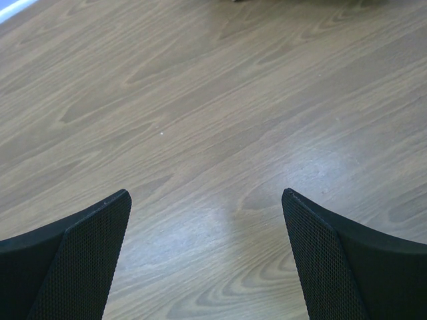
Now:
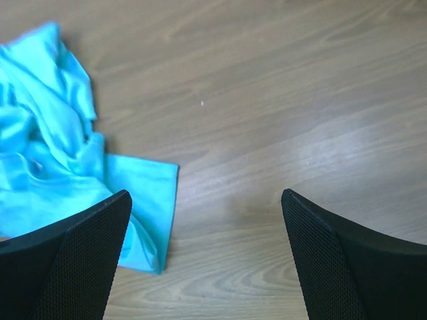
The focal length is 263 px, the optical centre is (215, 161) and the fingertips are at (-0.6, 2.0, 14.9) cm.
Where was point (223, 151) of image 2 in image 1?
[186, 171]
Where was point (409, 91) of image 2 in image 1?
[332, 92]
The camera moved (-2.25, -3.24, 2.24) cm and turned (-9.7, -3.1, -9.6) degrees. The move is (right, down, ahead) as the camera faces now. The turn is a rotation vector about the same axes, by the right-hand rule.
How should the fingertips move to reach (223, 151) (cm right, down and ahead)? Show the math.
In image 1: (186, 171)
Lens distortion: small
With the camera's turn undone = (186, 171) rotated by (9.7, 3.1, 9.6) degrees = (203, 123)
Shift in y = 123 - 151 = -28 px
Pixels from centre = 123 - 161 = -38 px
Depth = (focal length · move down - pixels from centre · move ahead) / shift = (263 · (-3.24) - (-38) · 2.24) / (-28) = (-852.12 - (-85.12)) / (-28) = -767 / (-28) = 27.4 cm
Right of the camera = (x - centre x) · depth / focal length = (223 - 215) · 27.4 / 263 = 0.8 cm
Down from the camera = (y - centre y) · depth / focal length = (151 - 161) · 27.4 / 263 = -1.0 cm
Offset = (right, down, depth) - fingertips = (0.8, -1.0, 27.4) - (-0.6, 2.0, 14.9) = (1.4, -3.0, 12.5) cm
Between the fingers? no
